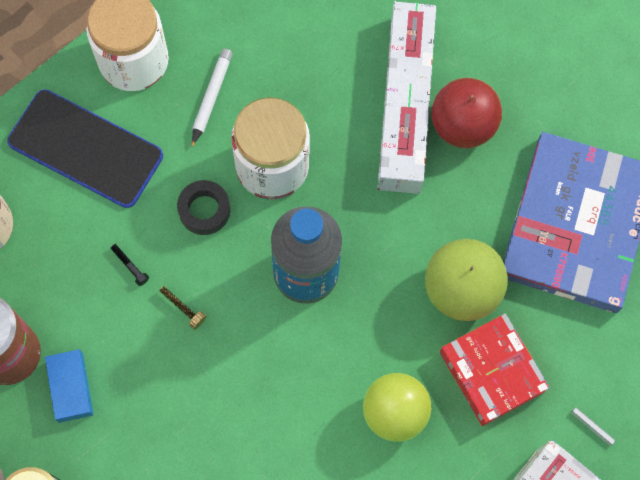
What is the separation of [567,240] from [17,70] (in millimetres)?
1236

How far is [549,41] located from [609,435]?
1.433ft

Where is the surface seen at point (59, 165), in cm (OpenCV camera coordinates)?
(-27.5, -7.9, 129.9)

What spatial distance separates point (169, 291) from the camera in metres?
1.26

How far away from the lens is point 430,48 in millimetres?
1311

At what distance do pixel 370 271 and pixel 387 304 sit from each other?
0.04 meters

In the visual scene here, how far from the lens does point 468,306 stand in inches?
47.48

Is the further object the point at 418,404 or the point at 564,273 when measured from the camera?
the point at 564,273

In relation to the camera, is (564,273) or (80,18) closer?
(564,273)

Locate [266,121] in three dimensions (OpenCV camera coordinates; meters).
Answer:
(-0.053, -0.117, 1.215)

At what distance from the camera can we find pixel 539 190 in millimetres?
1282

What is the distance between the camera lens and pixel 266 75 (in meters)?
1.34

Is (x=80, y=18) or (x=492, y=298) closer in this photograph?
(x=492, y=298)

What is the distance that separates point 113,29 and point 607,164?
531 millimetres

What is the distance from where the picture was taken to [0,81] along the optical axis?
85.13 inches

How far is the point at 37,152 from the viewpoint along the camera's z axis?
130.3 cm

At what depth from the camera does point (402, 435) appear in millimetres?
1182
